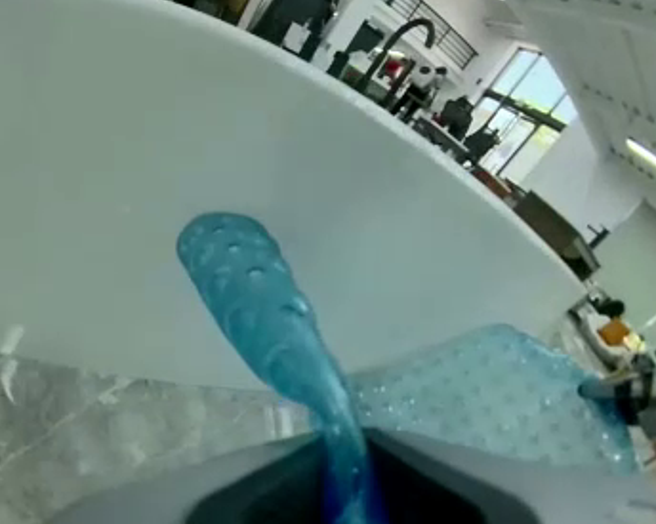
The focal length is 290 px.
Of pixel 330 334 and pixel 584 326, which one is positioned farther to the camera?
pixel 584 326

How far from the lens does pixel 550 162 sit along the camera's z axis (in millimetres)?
6208

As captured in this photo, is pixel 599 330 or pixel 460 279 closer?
pixel 460 279

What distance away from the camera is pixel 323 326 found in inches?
21.93

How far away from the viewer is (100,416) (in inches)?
17.67

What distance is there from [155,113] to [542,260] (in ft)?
2.515

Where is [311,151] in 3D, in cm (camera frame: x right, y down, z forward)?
(-1.9, -13.1, 33.2)

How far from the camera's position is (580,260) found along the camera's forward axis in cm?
214.8

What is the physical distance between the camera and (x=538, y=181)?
641.4 centimetres

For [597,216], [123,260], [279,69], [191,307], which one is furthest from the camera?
[597,216]

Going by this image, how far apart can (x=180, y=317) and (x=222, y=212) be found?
0.221 m

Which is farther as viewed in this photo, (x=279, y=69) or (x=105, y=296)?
(x=105, y=296)

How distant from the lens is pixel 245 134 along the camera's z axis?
0.302m

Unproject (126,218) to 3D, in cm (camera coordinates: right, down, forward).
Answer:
(-25.6, -6.0, 32.9)

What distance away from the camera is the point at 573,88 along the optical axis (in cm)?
398.6

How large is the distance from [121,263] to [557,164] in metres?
8.747

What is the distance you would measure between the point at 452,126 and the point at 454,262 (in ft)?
18.151

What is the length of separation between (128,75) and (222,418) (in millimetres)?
663

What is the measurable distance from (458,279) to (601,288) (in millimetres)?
7803

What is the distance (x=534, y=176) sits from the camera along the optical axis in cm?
649.4

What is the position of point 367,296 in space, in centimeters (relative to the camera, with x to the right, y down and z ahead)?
(7.3, 6.4, 52.9)

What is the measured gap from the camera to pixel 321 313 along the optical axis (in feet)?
1.738

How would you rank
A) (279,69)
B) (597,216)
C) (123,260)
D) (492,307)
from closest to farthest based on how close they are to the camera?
(279,69) < (123,260) < (492,307) < (597,216)
